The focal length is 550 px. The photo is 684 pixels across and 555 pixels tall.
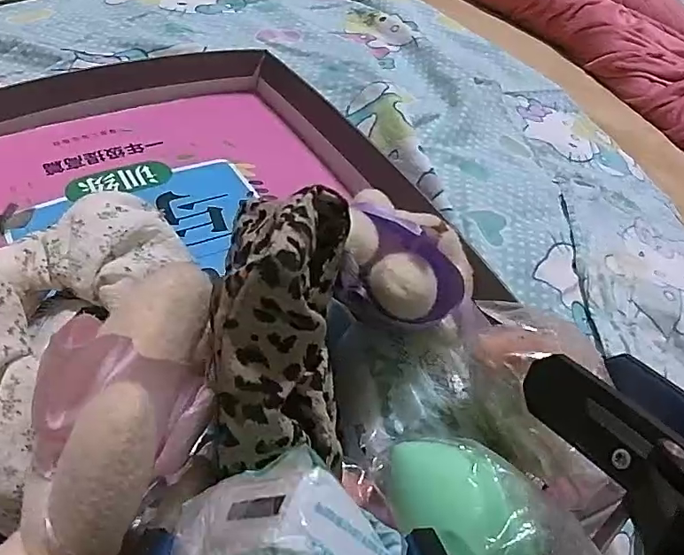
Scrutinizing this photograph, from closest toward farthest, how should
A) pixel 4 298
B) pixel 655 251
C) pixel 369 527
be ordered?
pixel 369 527, pixel 4 298, pixel 655 251

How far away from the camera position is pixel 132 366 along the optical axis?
0.303ft

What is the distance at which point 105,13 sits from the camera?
37.1 centimetres

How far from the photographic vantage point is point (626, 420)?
119 millimetres

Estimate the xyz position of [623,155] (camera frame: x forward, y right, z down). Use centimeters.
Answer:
(43.1, 24.7, -12.0)

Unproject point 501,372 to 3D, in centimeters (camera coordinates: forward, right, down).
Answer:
(15.0, 4.6, 2.6)

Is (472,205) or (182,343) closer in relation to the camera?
(182,343)

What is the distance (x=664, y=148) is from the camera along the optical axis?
517mm

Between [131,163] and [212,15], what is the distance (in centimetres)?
21.7

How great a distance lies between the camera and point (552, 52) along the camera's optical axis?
1.952 feet

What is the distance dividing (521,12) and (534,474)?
0.64 m

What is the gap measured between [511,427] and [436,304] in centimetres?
4.2

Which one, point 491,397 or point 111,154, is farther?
point 111,154

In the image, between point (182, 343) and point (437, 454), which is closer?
point (182, 343)

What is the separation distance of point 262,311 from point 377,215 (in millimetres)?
69

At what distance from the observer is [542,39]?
0.62 metres

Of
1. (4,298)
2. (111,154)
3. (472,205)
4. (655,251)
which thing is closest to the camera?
(4,298)

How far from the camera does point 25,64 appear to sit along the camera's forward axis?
0.30 metres

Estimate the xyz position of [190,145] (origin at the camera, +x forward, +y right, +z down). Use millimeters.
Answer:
(266, -75, -70)

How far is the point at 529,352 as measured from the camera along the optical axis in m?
0.15

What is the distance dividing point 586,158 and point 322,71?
0.21 m

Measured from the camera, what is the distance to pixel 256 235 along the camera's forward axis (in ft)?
0.37

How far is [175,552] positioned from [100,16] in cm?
41.2
